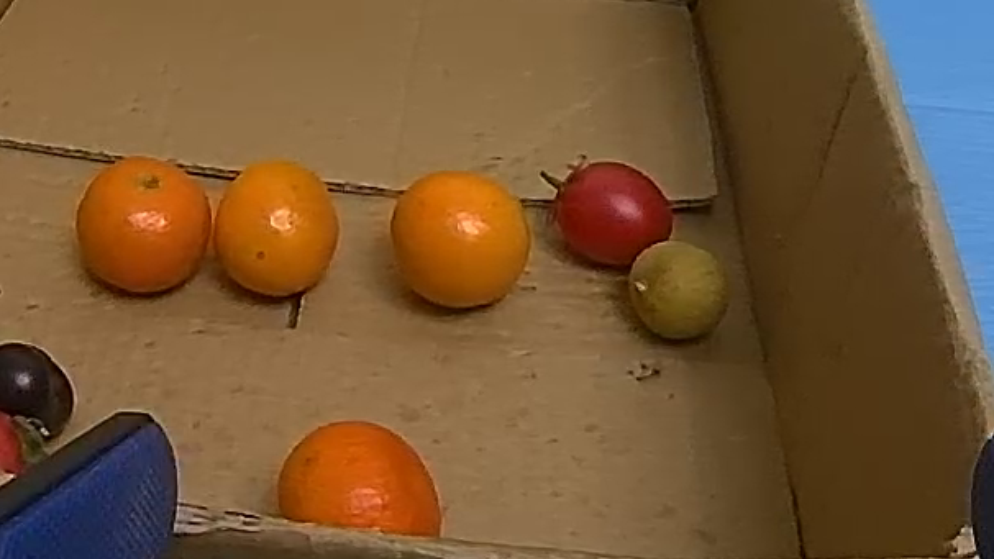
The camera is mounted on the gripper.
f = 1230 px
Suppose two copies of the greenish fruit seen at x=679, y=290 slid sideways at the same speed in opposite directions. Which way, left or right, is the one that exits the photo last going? left
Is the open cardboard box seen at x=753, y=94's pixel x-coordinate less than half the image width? no
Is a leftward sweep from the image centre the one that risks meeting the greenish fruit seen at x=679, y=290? no
